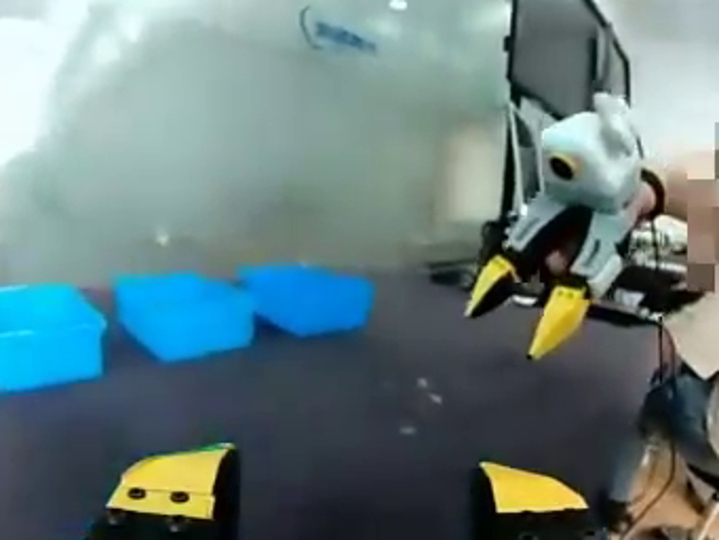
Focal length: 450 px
Depth-wise, how much farther is the spot at pixel 547,241 than the spot at pixel 407,513, in inches?
=> approx. 4.6 inches
Give the depth of the spot at pixel 414,475 relative to the camera. (Unit: inches)
=> approx. 10.6 inches
Estimate the camera's range to the spot at pixel 376,252. (Unit: inches)
=> approx. 45.0 inches
Seen from the camera, which is farther off, the spot at pixel 637,517 or the spot at pixel 578,450?
=> the spot at pixel 637,517
please estimate depth for the spot at pixel 698,79
(Unit: inches)
=> approx. 101.9 inches
What is the Euclidean distance between the spot at pixel 698,79 and the spot at pixel 407,513, in inches?
=> approx. 156.0 inches
